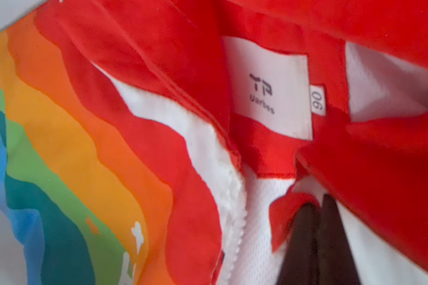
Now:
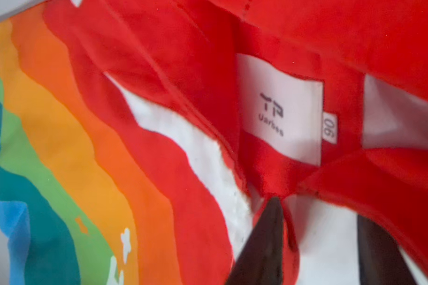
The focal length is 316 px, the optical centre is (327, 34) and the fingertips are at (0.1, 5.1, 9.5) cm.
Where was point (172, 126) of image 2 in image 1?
[167, 113]
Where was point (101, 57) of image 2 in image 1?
[90, 50]
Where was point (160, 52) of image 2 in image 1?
[143, 36]
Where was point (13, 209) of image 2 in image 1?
[26, 217]
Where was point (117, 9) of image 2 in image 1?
out of view
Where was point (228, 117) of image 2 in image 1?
[218, 98]
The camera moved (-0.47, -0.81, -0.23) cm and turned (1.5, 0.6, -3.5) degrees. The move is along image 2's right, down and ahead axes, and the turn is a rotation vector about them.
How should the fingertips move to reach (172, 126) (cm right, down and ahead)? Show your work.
In image 1: (167, 113)
Lens distortion: small
Corrected for the turn = (167, 113) rotated by (-1.5, -0.6, 3.5) degrees = (157, 112)
Parallax in x = 157 − 172 = -15 px
Pixels from centre = 157 − 327 = -170 px
Depth = (focal length × move right − pixels from centre × move ahead) ÷ parallax = (316 × (-0.47) − (-170) × (-0.23)) ÷ (-15) = (-148.52 − 39.1) ÷ (-15) = -187.62 ÷ (-15) = 12.5 cm
Right of the camera ≈ -6.1 cm
Down from the camera ≈ 3.4 cm
From the fingertips = (right, down, depth) − fingertips = (-6.1, 3.4, 12.5) − (0.1, 5.1, 9.5) = (-6.2, -1.7, 3.0) cm
Between the fingers? no
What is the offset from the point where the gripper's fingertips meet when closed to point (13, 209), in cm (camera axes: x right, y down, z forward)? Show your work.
In image 1: (26, 217)
Lens distortion: small
Corrected for the turn = (26, 217) rotated by (-1.5, -0.6, 3.5) degrees = (4, 211)
Parallax in x = 4 − 13 = -9 px, too small to triangulate
Depth ≈ 21.9 cm
Right of the camera ≈ -21.8 cm
Down from the camera ≈ 11.4 cm
From the fingertips = (right, down, depth) − fingertips = (-21.8, 11.4, 21.9) − (0.1, 5.1, 9.5) = (-21.9, 6.3, 12.4) cm
Between the fingers? no
